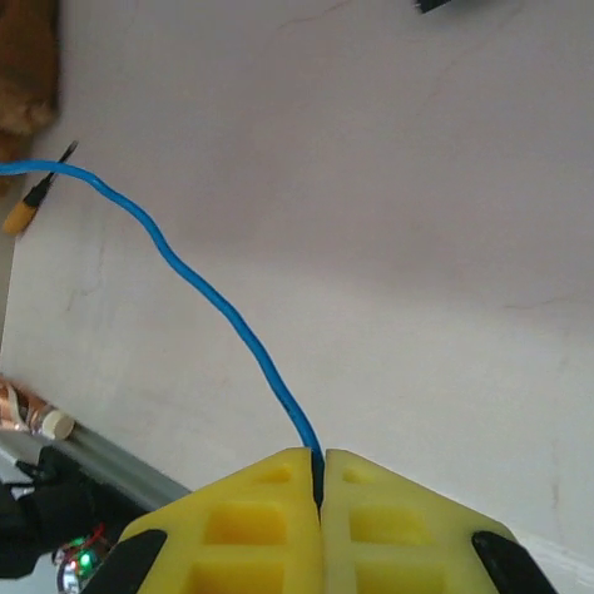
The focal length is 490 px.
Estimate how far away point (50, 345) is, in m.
0.584
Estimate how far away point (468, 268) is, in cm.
31.0
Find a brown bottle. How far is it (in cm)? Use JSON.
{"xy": [3, 404], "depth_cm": 57.1}
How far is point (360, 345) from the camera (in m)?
0.351
